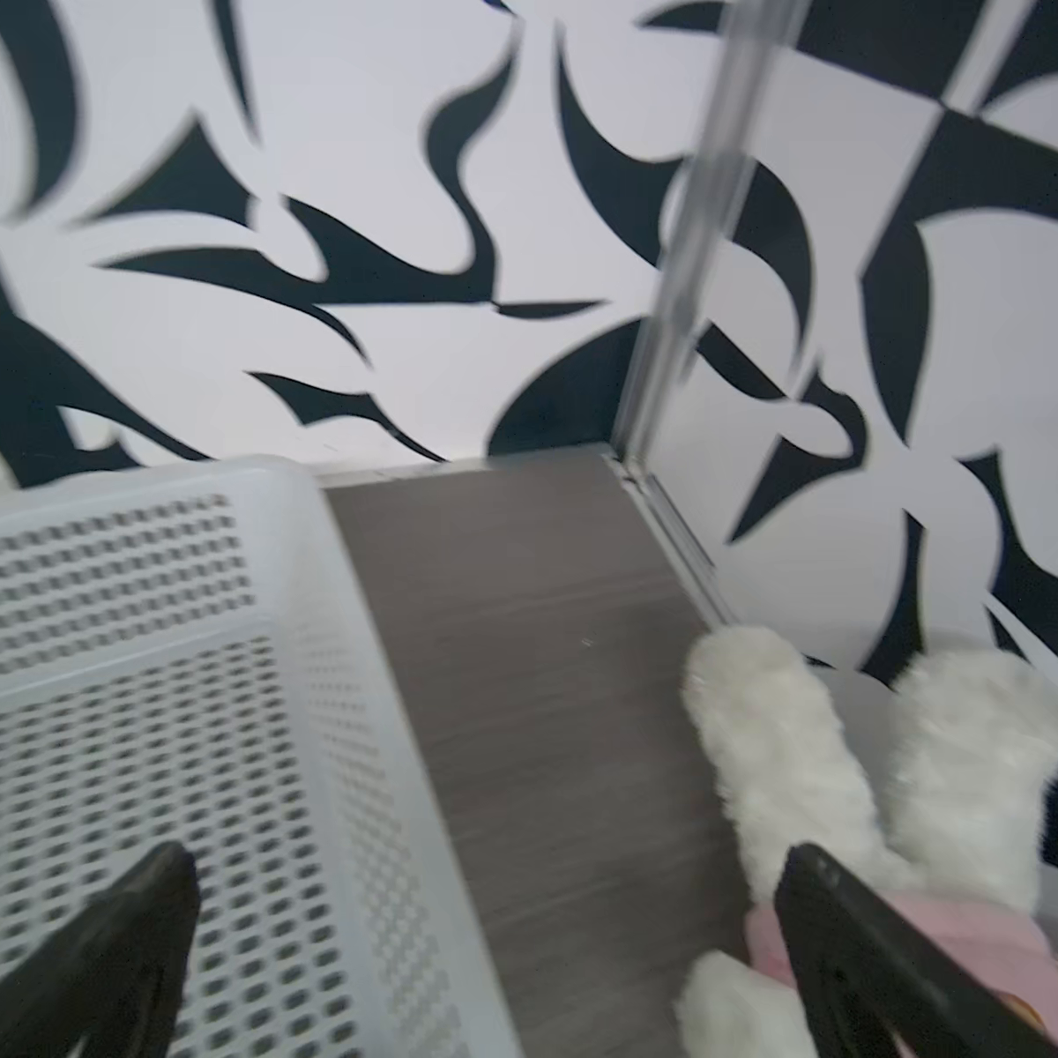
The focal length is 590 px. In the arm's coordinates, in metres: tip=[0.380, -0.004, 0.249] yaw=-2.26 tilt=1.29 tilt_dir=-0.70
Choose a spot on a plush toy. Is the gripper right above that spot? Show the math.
Plush toy: pixel (985, 718)
Where the gripper would land: (486, 1042)
Gap right in the picture ≈ 0.238 m
Gap up in the picture ≈ 0.121 m
Picture right, in the arm's axes = (cos(yaw), sin(yaw)) = (cos(-2.26), sin(-2.26)) = (-0.636, -0.772)
Picture up, in the arm's axes = (-sin(yaw), cos(yaw)) = (0.772, -0.636)
Move = gap right × picture right + gap up × picture up = 0.238 × (-0.636, -0.772) + 0.121 × (0.772, -0.636) = (-0.058, -0.261) m
Target = tip + move = (0.380, -0.004) + (-0.058, -0.261) = (0.322, -0.265) m
Length of the move = √((-0.058)² + (-0.261)²) = 0.267 m
Lined up (within 0.02 m)? 0.267 ≥ 0.02, so no
